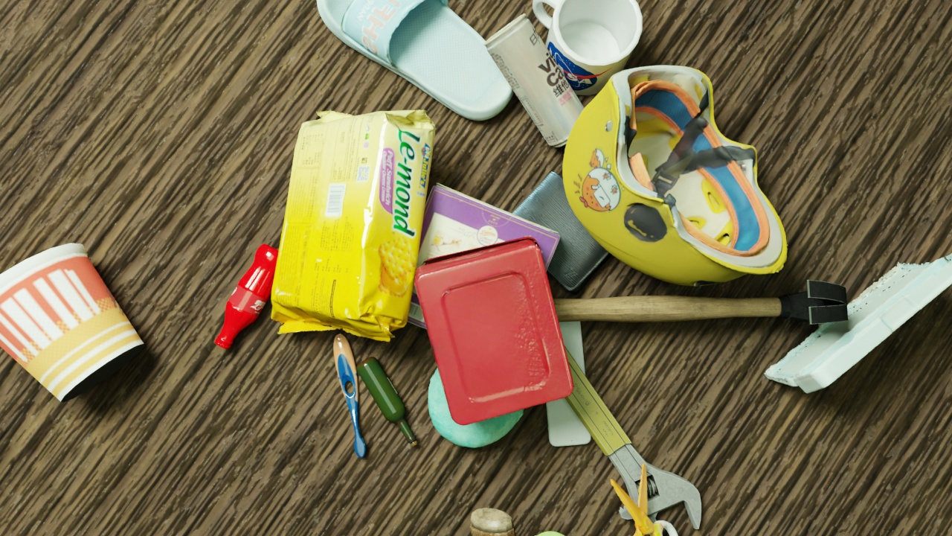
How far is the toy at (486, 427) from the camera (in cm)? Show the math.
Endpoints: (430, 378), (519, 420)
Actual size ≈ 10.6 cm
Size in pixels = √((519 − 430)² + (420 − 378)²) = 98 px
Focal length ≈ 680 px
Distance = focal length × actual size / size in pixels = 680 × 10.6 / 98 = 73.6 cm
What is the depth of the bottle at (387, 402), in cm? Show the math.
Endpoints: (364, 360), (415, 446)
Actual size ≈ 10.7 cm
Size in pixels = √((415 − 364)² + (446 − 360)²) = 100 px
Distance = focal length × actual size / size in pixels = 680 × 10.7 / 100 = 72.8 cm
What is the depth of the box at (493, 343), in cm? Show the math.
Endpoints: (471, 249), (515, 411)
Actual size ≈ 16.3 cm
Size in pixels = √((515 − 471)² + (411 − 249)²) = 168 px
Distance = focal length × actual size / size in pixels = 680 × 16.3 / 168 = 66.0 cm
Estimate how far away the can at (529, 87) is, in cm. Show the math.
Endpoints: (497, 31), (567, 139)
Actual size ≈ 13.7 cm
Size in pixels = √((567 − 497)² + (139 − 31)²) = 129 px
Distance = focal length × actual size / size in pixels = 680 × 13.7 / 129 = 72.2 cm
